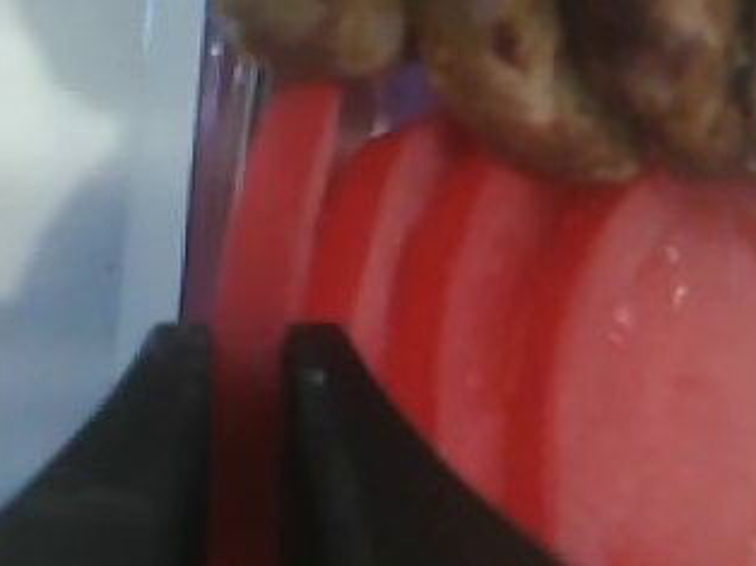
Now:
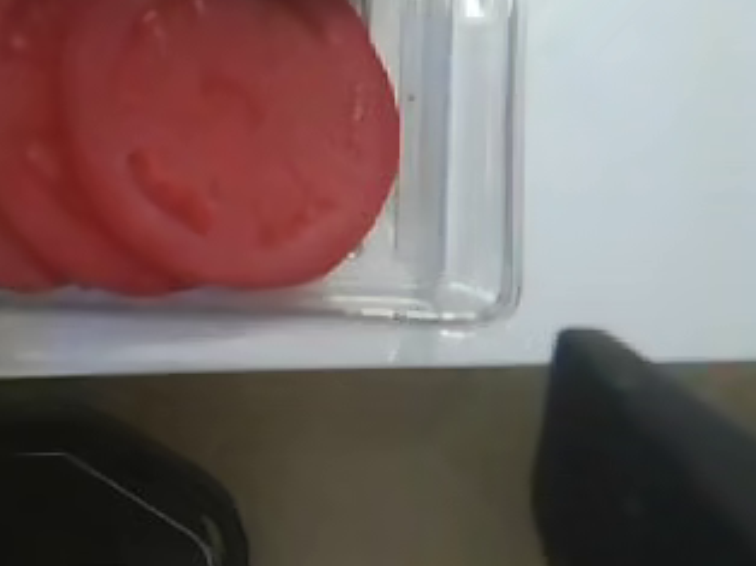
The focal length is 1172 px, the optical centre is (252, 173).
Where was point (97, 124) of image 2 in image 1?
[563, 509]
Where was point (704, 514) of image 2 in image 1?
on the gripper
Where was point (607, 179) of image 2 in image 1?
out of view
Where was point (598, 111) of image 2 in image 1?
out of view
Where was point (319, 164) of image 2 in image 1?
out of view
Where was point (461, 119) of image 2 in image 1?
out of view
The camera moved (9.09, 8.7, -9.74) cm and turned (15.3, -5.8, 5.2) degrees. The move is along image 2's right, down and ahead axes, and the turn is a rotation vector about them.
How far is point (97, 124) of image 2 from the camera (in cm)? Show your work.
Same point in image 1: (563, 509)
Lens distortion: small
Corrected for the turn = (563, 509) rotated by (-15.3, 5.8, -5.2) degrees = (793, 864)
Parallax in y = 864 - 124 = 740 px
Pixels from centre = 864 - 173 = 691 px
Depth = (focal length * move down - pixels from centre * move ahead) / parallax = (1172 * 8.7 - 691 * (-9.74)) / 740 = (10196.4 - (-6730.34)) / 740 = 16926.74 / 740 = 22.9 cm
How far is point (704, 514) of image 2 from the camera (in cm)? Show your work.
Same point in image 1: it moves with the camera, so can't triangulate
Estimated depth ≈ 8.5 cm
